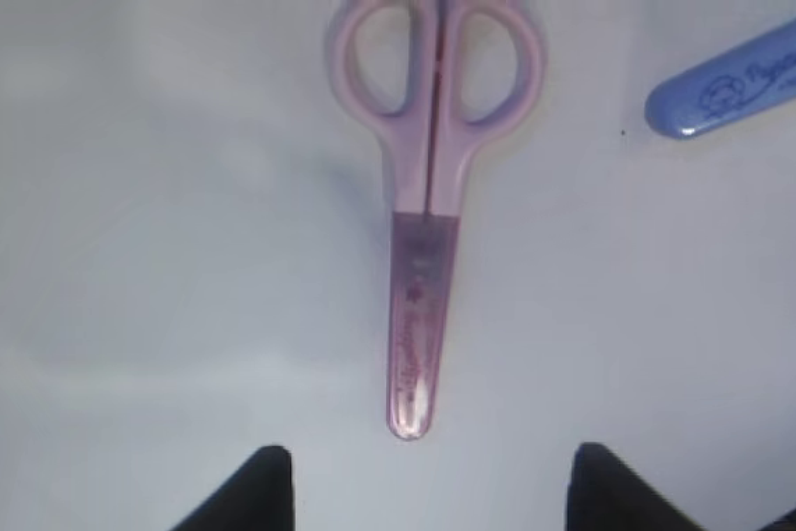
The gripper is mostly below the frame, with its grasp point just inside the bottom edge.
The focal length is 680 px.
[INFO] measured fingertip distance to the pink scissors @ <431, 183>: 9.6 centimetres.
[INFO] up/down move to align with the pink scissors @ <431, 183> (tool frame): Up 4.2 centimetres.
